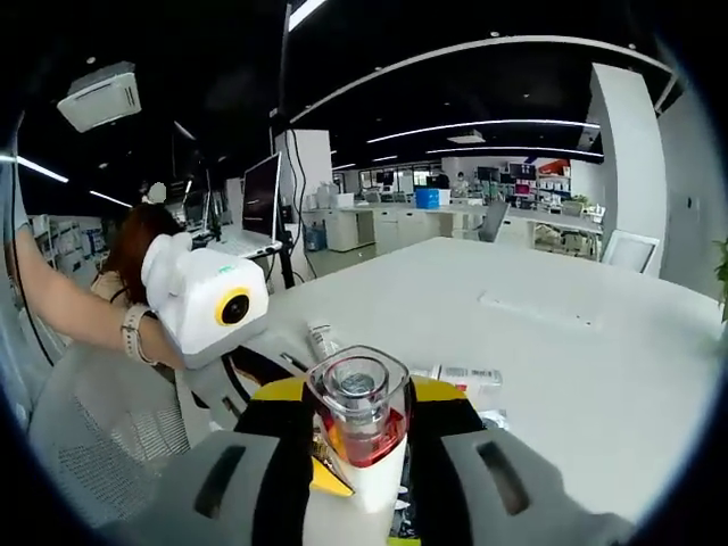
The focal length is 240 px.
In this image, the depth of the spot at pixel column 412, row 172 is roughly 509.4 cm.
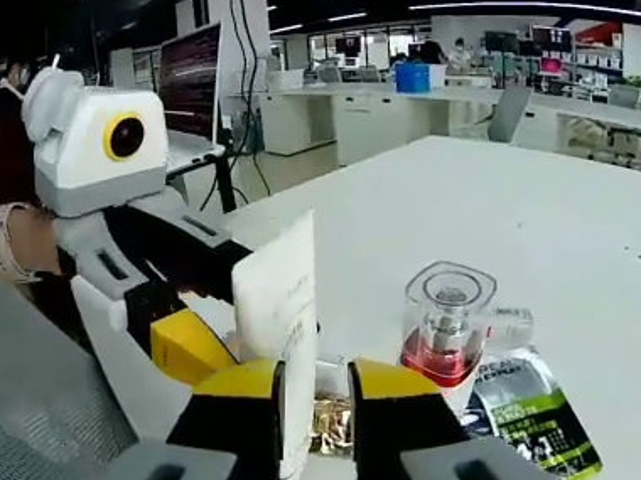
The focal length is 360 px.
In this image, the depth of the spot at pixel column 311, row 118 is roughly 373.5 cm.
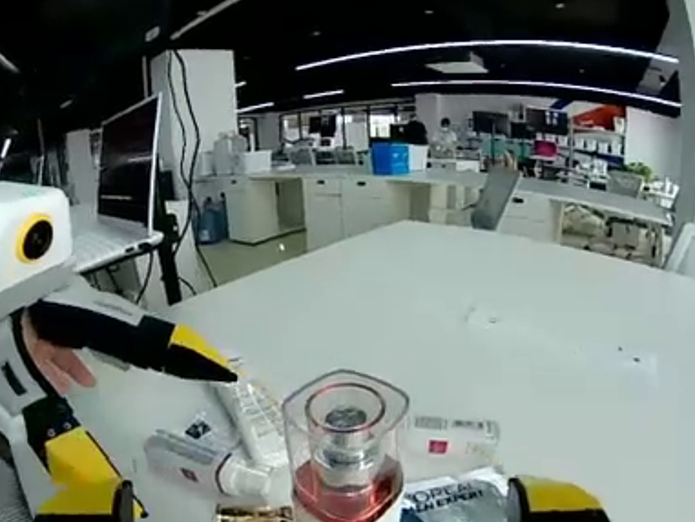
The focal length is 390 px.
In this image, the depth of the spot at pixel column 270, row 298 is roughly 65.4 cm.
